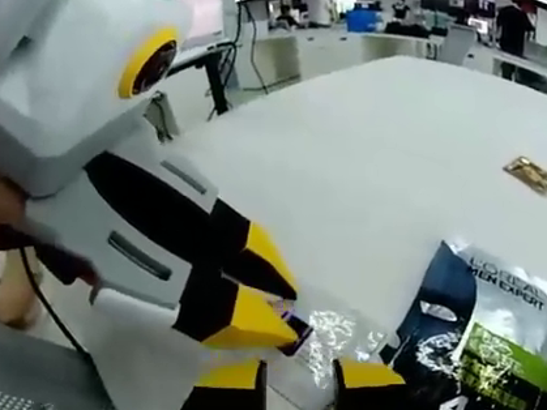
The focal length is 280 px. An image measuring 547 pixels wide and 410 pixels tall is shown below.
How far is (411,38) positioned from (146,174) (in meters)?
2.532

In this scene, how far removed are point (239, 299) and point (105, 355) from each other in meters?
0.135

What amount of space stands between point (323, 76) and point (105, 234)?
2.202 ft

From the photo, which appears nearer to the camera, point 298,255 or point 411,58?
point 298,255

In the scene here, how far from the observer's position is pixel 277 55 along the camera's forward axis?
3426 millimetres

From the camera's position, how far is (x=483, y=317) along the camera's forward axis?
11.8 cm

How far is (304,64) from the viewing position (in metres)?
2.718

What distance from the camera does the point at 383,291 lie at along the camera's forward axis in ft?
0.512

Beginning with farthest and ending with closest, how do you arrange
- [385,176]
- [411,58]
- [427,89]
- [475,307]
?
1. [411,58]
2. [427,89]
3. [385,176]
4. [475,307]

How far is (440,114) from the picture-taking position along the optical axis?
373 mm

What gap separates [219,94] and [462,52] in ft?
5.817

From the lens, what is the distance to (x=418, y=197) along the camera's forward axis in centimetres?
22.0

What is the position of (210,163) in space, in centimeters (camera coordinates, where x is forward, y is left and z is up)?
(33.9, 7.8, 5.2)

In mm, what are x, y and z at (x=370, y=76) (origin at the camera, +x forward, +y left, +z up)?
(601, -226, 323)

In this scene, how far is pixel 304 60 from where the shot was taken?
105.90 inches

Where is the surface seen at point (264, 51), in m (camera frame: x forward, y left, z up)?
(3.364, 0.166, 2.095)

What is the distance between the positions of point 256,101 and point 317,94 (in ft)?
0.399

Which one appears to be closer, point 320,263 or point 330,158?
point 320,263

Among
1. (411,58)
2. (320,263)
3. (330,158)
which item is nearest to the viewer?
(320,263)

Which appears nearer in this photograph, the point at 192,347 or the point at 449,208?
the point at 192,347

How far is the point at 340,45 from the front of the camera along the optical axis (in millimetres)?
2280

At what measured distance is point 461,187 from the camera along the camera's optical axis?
222mm

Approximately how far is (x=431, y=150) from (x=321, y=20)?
4523 mm
